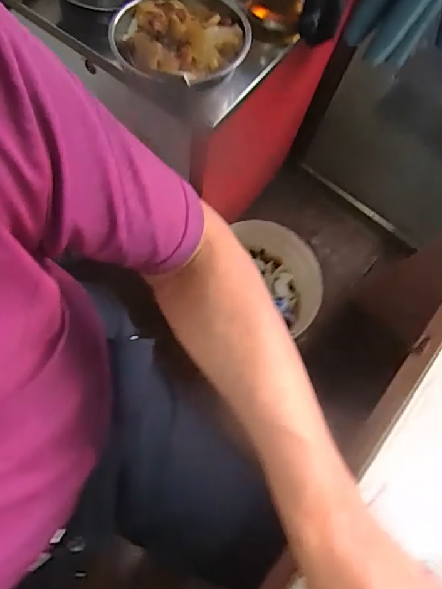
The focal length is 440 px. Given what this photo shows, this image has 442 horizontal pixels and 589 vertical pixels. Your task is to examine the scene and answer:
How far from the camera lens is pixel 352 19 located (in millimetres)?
598

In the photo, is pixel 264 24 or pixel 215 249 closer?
pixel 215 249

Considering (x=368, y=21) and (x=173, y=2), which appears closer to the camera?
(x=173, y=2)

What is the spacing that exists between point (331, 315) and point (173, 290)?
38.23 inches

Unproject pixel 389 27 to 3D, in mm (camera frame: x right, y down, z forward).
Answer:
(216, -349, 540)

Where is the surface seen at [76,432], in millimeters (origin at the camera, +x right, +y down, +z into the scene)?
(-123, 108, 380)

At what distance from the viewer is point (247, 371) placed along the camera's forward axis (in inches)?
13.11

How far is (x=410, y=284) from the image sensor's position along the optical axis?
1.199 meters

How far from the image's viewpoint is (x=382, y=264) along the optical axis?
122.6 cm

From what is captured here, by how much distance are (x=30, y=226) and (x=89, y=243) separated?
2.11 inches

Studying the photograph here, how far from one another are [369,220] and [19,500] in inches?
43.58

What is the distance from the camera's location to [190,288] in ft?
1.133

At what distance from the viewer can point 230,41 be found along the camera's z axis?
465 mm

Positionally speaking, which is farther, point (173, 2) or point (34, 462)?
point (173, 2)

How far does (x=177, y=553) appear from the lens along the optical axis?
1.797 ft

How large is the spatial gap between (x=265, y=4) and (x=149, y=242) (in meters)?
0.438

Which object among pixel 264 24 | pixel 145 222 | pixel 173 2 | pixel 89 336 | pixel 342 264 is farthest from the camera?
pixel 342 264

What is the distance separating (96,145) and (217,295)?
0.148 m

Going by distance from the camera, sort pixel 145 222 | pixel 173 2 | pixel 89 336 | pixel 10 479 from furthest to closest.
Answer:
pixel 173 2, pixel 89 336, pixel 10 479, pixel 145 222

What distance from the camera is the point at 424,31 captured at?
0.545 metres

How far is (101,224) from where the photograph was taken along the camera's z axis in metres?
0.260

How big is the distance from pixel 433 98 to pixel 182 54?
3.111 feet

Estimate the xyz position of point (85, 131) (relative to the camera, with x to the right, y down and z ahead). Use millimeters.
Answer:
(-76, -92, 224)
